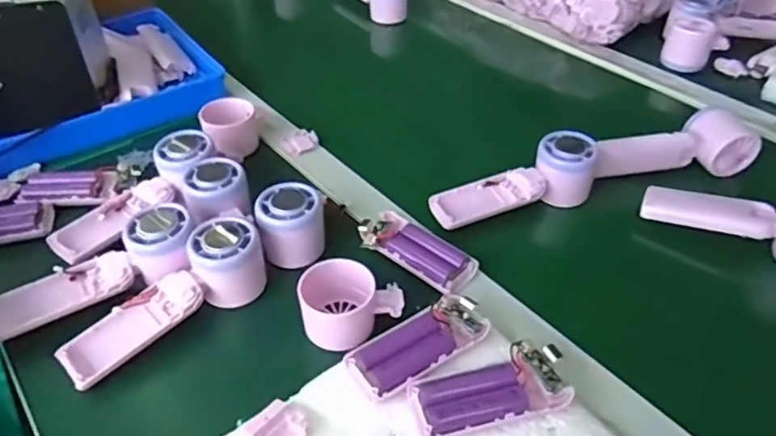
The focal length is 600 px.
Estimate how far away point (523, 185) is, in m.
0.550
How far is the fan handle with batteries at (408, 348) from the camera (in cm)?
43.4
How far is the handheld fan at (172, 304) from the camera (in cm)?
46.6
